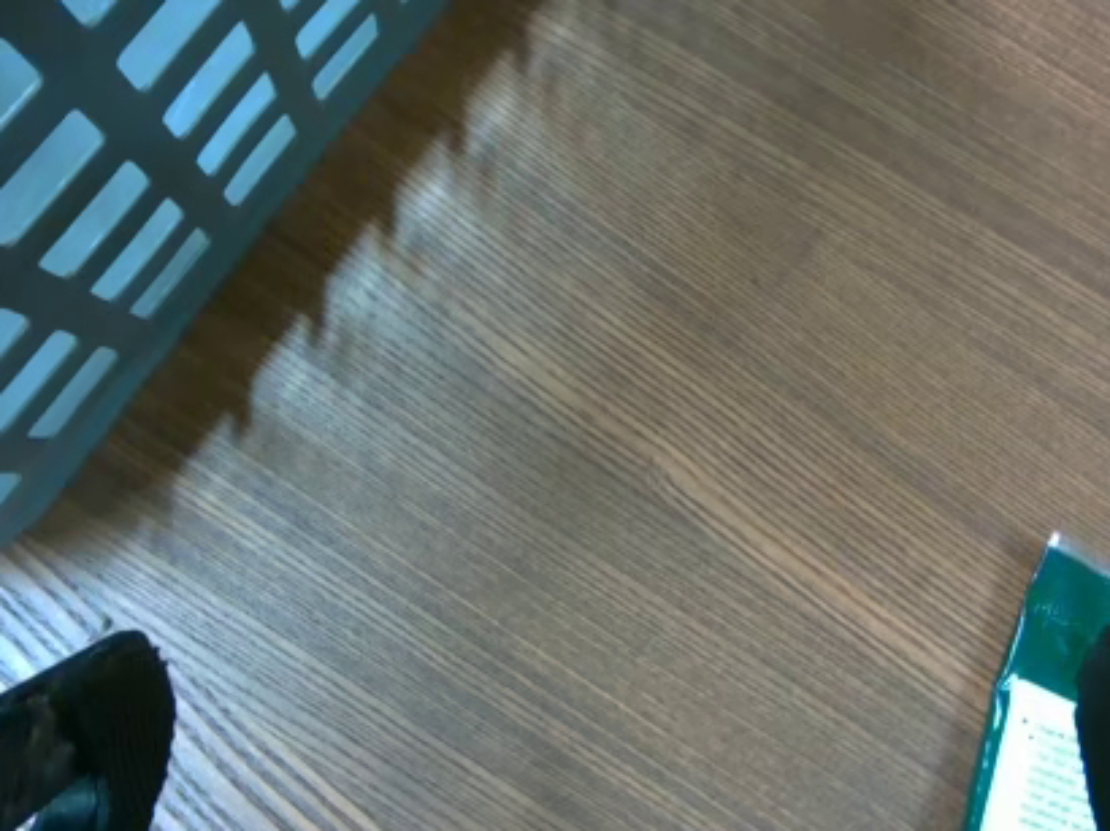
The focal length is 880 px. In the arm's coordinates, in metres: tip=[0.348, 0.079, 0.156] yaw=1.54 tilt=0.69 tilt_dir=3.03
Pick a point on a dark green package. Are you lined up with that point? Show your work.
Dark green package: at (1027, 816)
Going straight down, the gripper lands at: (588, 613)
Offset right in the image: about 0.129 m
Offset up in the image: about -0.057 m
Image right, in the arm's axes = (cos(yaw), sin(yaw)) = (cos(1.54), sin(1.54)) = (0.031, 1.000)
Image up, in the arm's axes = (-sin(yaw), cos(yaw)) = (-1.000, 0.031)
Move = offset right * image right + offset up * image up = 0.129 * (0.031, 1.000) + (-0.057) * (-1.000, 0.031) = (0.061, 0.127) m
Goal = tip + move = (0.348, 0.079) + (0.061, 0.127) = (0.409, 0.206) m
Distance to move = sqrt(0.061^2 + 0.127^2) = 0.141 m
Lined up (within 0.02 m)? 0.141 >= 0.02, so no
